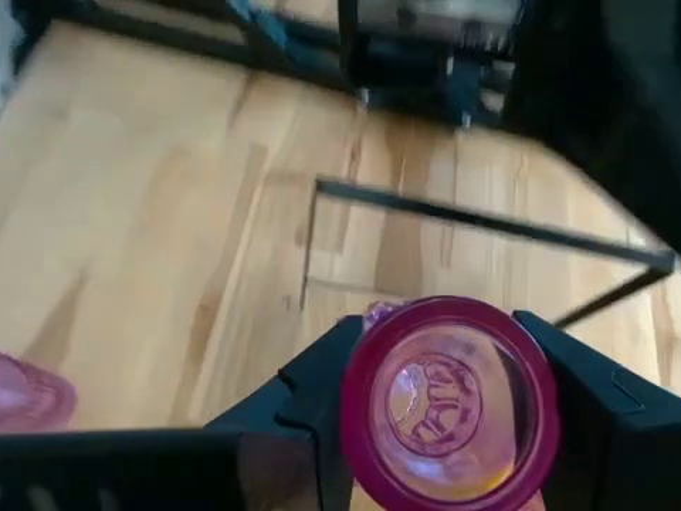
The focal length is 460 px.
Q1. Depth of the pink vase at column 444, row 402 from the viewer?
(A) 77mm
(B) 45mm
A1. (A) 77mm

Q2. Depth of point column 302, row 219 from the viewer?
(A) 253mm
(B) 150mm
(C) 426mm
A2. (C) 426mm

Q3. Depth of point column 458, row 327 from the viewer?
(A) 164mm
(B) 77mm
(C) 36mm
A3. (B) 77mm

